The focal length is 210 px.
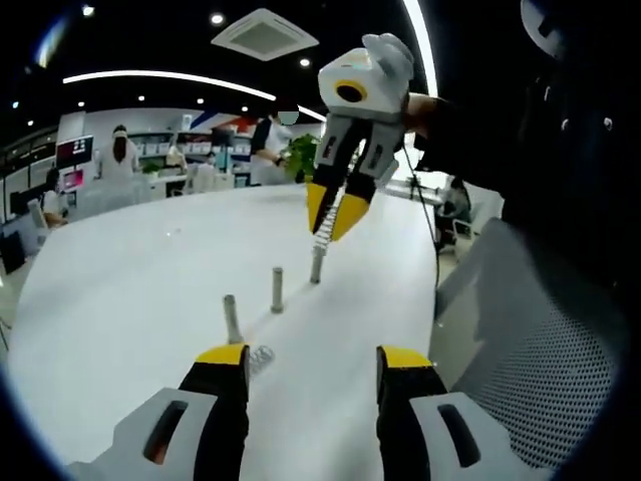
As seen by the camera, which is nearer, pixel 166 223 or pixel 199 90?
pixel 166 223

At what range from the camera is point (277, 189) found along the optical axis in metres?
1.389

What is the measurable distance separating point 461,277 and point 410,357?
10.93 inches

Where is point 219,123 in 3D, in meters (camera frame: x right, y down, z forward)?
(-2.305, -2.707, 3.929)

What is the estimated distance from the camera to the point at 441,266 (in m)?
2.344

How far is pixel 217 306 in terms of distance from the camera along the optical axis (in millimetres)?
238

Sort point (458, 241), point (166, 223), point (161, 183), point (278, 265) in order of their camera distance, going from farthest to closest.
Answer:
point (458, 241) > point (161, 183) > point (166, 223) > point (278, 265)

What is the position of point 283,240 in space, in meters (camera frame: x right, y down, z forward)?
(-0.087, 0.000, 0.492)

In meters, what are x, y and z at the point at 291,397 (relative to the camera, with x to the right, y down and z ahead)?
(-0.024, 0.130, 0.141)

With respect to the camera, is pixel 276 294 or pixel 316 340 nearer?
pixel 316 340

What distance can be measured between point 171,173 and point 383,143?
3619mm

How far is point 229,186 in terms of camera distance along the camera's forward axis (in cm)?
302.7

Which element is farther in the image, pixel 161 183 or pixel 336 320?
pixel 161 183

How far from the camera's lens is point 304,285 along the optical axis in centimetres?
31.5

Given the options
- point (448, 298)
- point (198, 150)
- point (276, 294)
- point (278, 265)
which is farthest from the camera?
point (198, 150)

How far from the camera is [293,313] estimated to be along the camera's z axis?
0.821 ft

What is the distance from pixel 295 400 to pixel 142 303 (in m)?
0.233

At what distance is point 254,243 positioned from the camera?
0.457 metres

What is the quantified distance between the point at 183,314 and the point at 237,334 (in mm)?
90

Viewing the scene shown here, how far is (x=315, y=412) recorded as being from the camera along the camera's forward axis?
129mm

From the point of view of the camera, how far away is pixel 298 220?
2.234 feet

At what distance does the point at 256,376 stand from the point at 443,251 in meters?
3.405

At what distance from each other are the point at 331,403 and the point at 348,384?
27 mm
